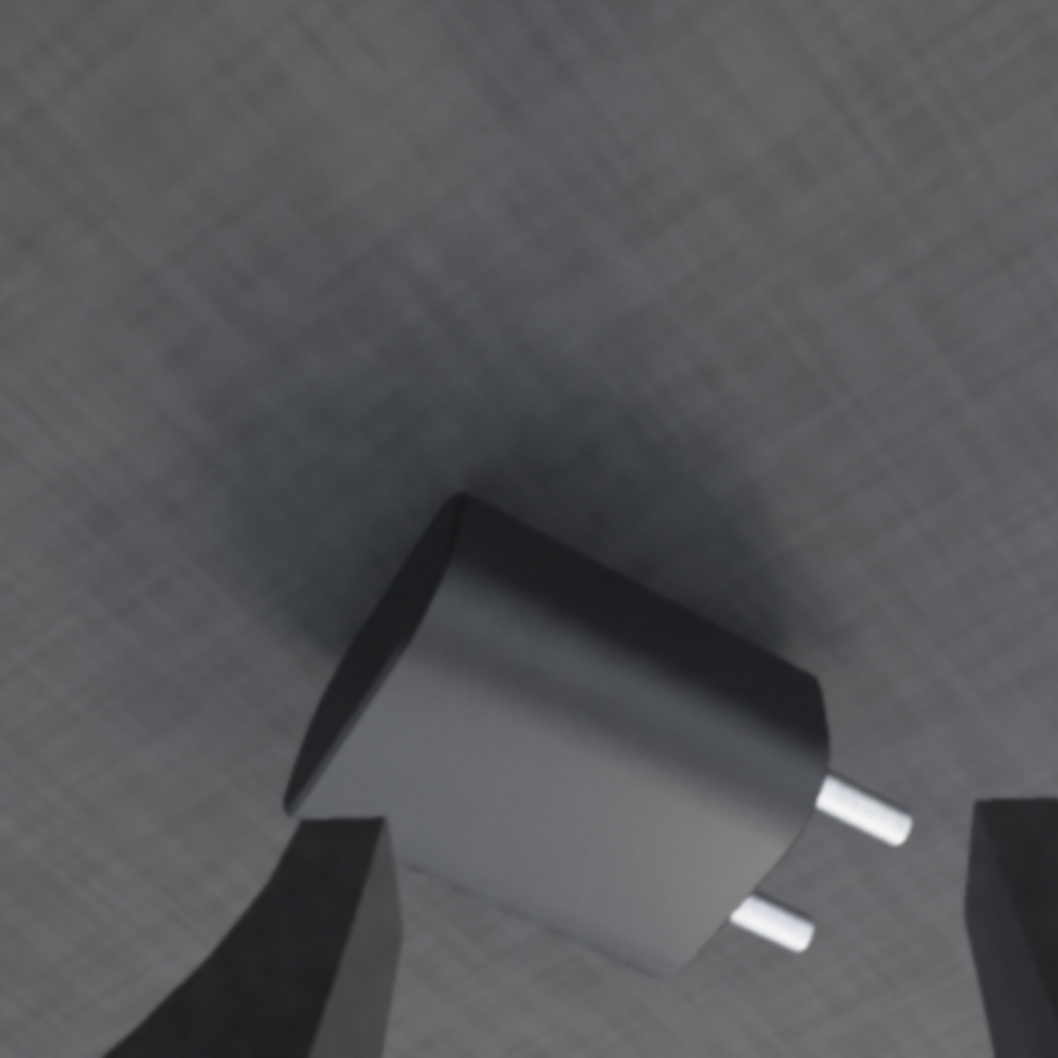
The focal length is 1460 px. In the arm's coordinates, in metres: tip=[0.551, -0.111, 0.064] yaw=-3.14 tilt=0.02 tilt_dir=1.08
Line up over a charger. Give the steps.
Charger: pixel (575, 747)
Where the gripper would land: (680, 548)
Offset right in the picture ≈ -0.010 m
Offset up in the picture ≈ -0.007 m
Picture right, in the arm's axes = (cos(yaw), sin(yaw)) = (cos(-3.14), sin(-3.14)) = (-1.000, -0.002)
Picture up, in the arm's axes = (-sin(yaw), cos(yaw)) = (0.002, -1.000)
Move = offset right × picture right + offset up × picture up = -0.010 × (-1.000, -0.002) + (-0.007) × (0.002, -1.000) = (0.010, 0.007) m
Goal = tip + move = (0.551, -0.111) + (0.010, 0.007) = (0.561, -0.104) m
Distance to move = √(0.010² + 0.007²) = 0.012 m
Lined up before the move (within 0.02 m)? 0.012 < 0.02, so yes
